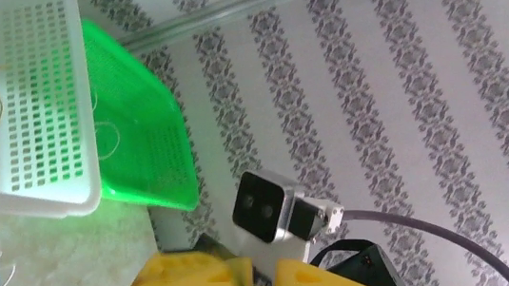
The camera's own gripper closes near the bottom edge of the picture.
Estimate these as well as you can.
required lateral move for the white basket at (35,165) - left
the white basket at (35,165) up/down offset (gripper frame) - 14.0 cm down
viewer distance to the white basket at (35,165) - 42.2 cm
